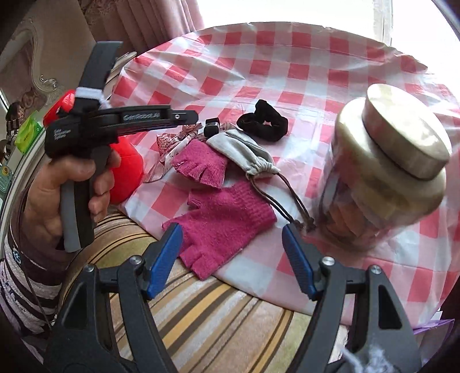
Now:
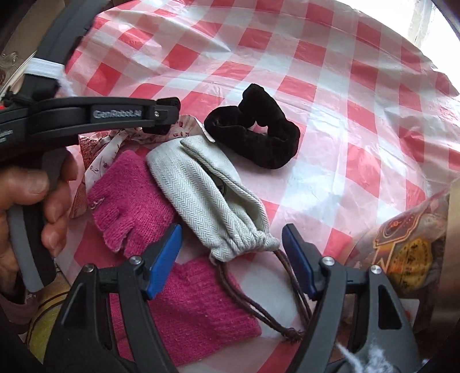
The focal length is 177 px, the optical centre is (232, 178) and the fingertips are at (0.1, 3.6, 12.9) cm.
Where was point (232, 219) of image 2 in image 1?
[255, 157]
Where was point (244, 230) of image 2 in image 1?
[261, 161]
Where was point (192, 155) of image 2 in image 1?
[232, 136]
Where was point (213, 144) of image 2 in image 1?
[242, 132]
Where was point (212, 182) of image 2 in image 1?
[244, 145]
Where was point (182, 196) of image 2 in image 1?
[231, 152]
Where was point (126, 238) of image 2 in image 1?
[202, 173]
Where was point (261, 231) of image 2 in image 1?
[269, 162]
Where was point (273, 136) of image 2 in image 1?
[273, 125]
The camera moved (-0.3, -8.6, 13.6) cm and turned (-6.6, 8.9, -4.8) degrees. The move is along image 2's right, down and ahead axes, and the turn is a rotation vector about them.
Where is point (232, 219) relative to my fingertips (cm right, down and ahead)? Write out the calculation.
Match in image 1: (255, 157)
Lens distortion: small
Without the rotation = (255, 157) rotated by (6.6, -8.9, 4.8) degrees = (230, 137)
Shift in y = 137 - 219 = -82 px
Pixels from centre = 137 - 178 = -41 px
Depth = (focal length × move down - pixels from centre × move ahead) / shift = (177 × (-8.6) - (-41) × 13.6) / (-82) = (-1522.2 - (-557.6)) / (-82) = -964.6 / (-82) = 11.8 cm
Right of the camera = (x - centre x) × depth / focal length = (232 - 232) × 11.8 / 177 = 0.0 cm
Down from the camera = (y - centre y) × depth / focal length = (219 - 178) × 11.8 / 177 = 2.7 cm
From the fingertips = (right, down, depth) - fingertips = (0.0, 2.7, 11.8) - (0.1, 3.6, 12.9) = (-0.1, -0.9, -1.1) cm
Between the fingers? maybe
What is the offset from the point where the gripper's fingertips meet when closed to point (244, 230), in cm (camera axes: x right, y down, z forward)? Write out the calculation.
Match in image 1: (261, 161)
Lens distortion: small
Without the rotation = (261, 161) rotated by (6.6, -8.9, 4.8) degrees = (236, 142)
Shift in y = 142 - 230 = -88 px
Pixels from centre = 142 - 178 = -36 px
Depth = (focal length × move down - pixels from centre × move ahead) / shift = (177 × (-8.6) - (-36) × 13.6) / (-88) = (-1522.2 - (-489.6)) / (-88) = -1032.6 / (-88) = 11.7 cm
Right of the camera ≈ 0.8 cm
Down from the camera ≈ 3.6 cm
From the fingertips = (right, down, depth) - fingertips = (0.8, 3.6, 11.7) - (0.1, 3.6, 12.9) = (0.7, 0.0, -1.2) cm
Between the fingers? yes
